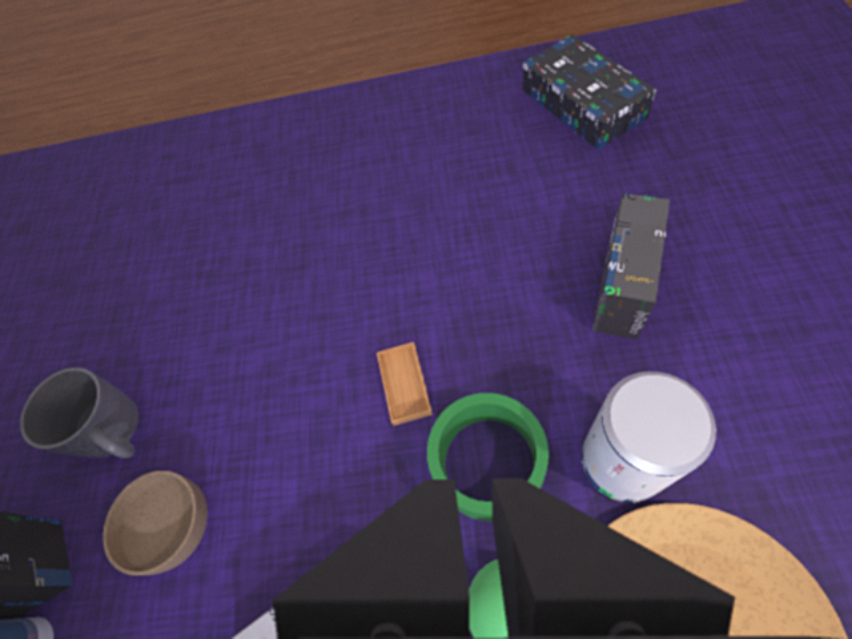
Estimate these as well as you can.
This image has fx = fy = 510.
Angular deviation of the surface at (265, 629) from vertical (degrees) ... 90
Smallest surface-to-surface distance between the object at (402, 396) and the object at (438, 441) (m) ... 0.020
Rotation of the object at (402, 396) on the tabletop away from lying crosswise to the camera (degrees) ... 76
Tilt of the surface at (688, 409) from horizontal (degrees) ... 0
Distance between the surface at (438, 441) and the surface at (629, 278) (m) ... 0.204
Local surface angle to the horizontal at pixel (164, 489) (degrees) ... 1
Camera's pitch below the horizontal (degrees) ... 61
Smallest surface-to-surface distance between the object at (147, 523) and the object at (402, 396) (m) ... 0.180
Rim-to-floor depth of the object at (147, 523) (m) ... 0.018
